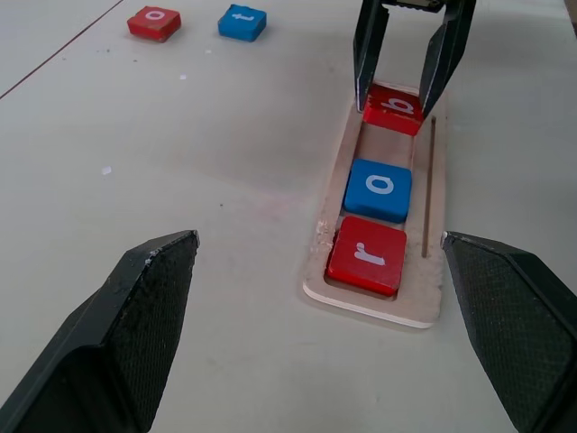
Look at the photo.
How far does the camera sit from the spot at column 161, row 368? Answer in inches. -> 3.0 inches or so.
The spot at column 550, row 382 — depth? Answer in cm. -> It's about 6.1 centimeters away.
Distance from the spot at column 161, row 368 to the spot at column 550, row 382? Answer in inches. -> Around 2.9 inches, point to point.
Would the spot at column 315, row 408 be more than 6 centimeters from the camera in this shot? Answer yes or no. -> Yes
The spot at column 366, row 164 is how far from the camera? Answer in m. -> About 0.190 meters.
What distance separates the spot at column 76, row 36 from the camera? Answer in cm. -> 27.0 centimeters, roughly.
